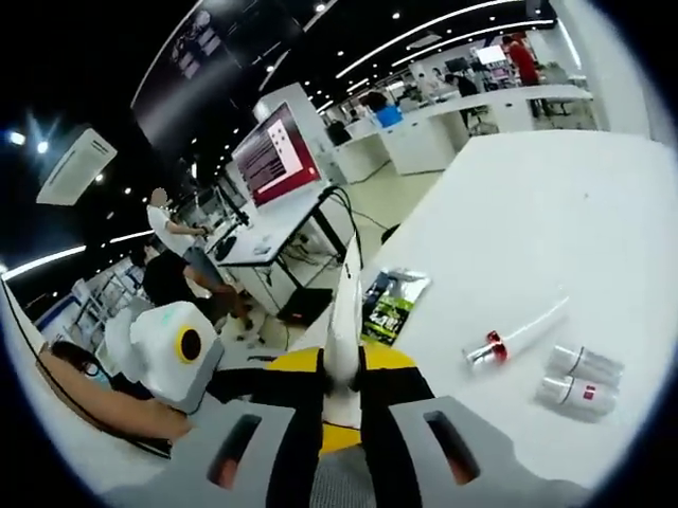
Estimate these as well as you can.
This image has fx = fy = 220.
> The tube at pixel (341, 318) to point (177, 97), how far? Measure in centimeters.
379.9
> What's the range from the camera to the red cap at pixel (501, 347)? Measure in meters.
0.194
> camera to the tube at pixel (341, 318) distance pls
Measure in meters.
0.100
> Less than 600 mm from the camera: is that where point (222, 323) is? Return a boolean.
false
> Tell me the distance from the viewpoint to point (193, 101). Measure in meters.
2.398
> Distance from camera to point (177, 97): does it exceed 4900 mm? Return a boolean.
false
